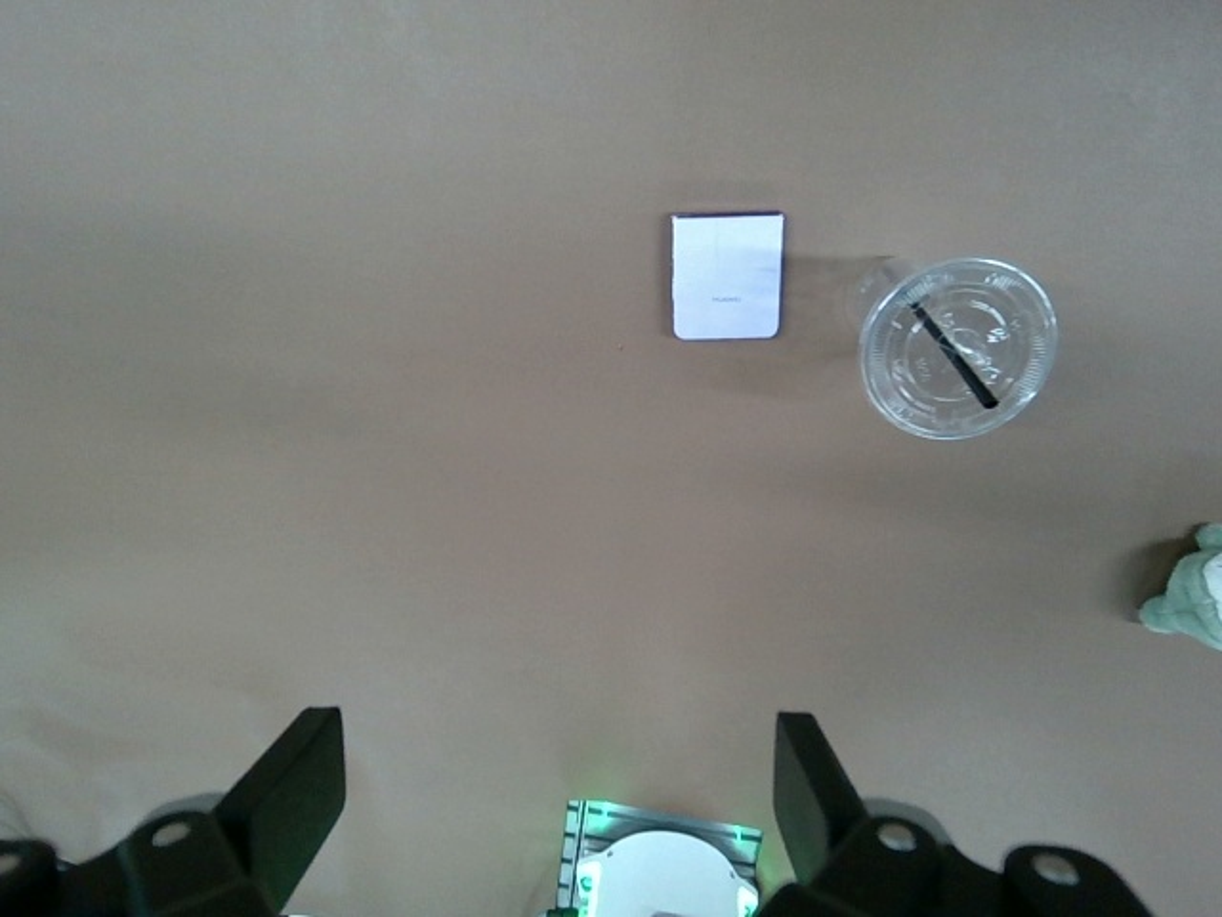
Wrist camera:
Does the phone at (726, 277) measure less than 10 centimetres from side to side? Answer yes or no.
Yes.

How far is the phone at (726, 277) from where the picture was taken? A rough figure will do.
0.51 metres from the camera.

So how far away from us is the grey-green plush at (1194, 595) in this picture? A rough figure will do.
I'd estimate 0.53 metres.

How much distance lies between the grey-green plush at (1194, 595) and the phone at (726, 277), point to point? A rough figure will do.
I get 0.41 metres.

